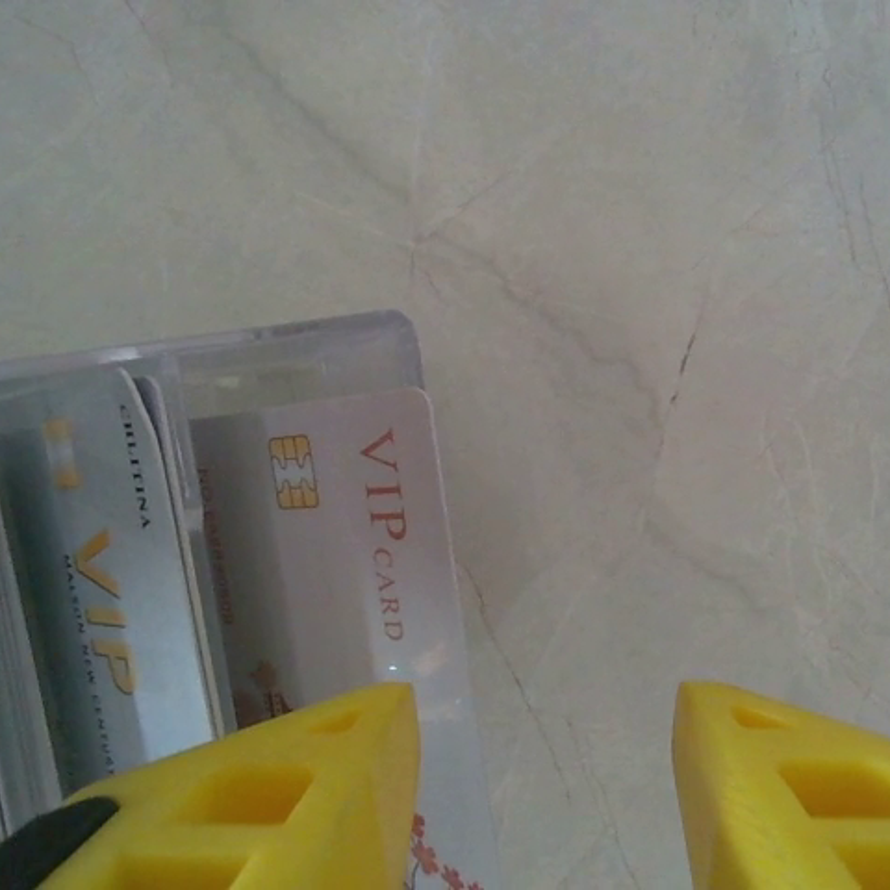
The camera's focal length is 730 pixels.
TCP centering move for the credit card at [75, 449] (inches; count right and up as positive) ... [-2.8, 0.9]
forward distance from the jaw tips along the approach axis to the credit card at [75, 449] (inches) ... 1.2
